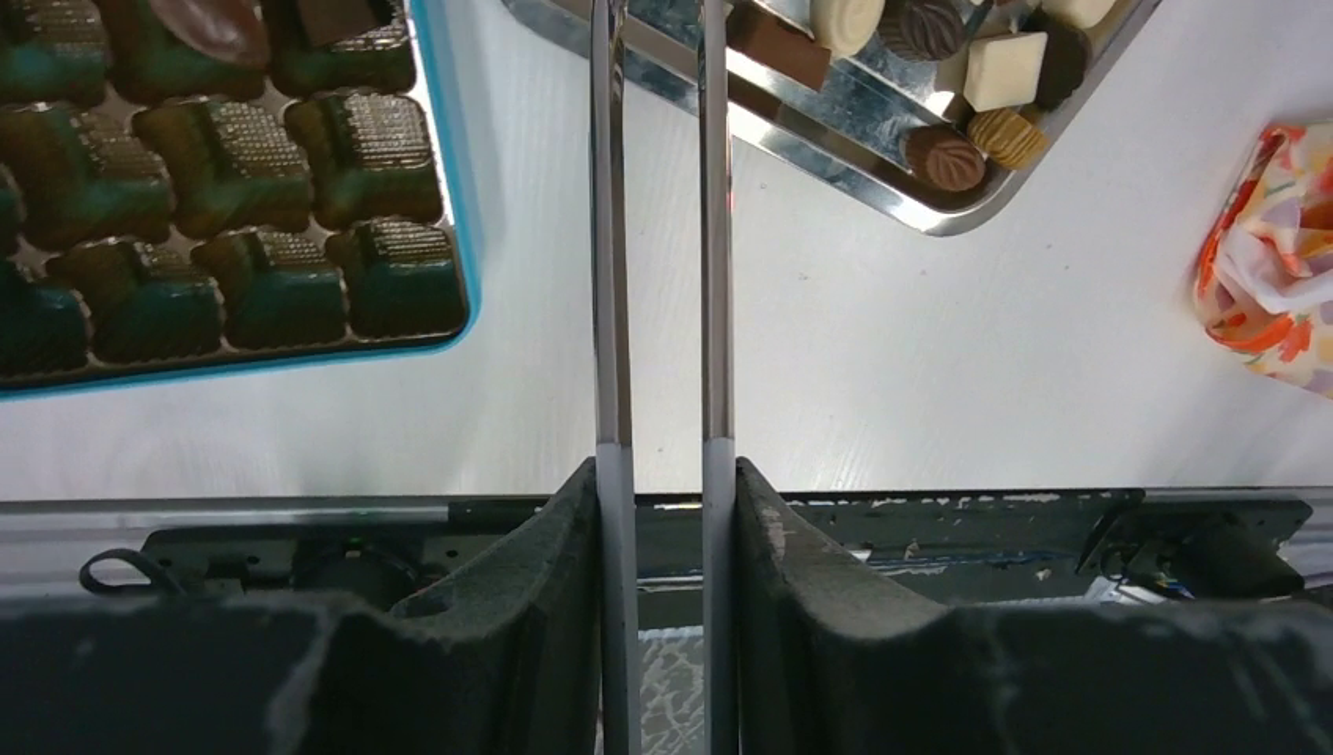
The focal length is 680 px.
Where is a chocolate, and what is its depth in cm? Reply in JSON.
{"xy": [947, 161], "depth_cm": 29.6}
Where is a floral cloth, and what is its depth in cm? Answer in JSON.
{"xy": [1280, 205], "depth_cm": 33.2}
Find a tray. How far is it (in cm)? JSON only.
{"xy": [835, 129], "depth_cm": 29.4}
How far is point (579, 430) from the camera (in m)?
0.360
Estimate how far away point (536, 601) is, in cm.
7.1
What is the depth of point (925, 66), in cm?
28.4
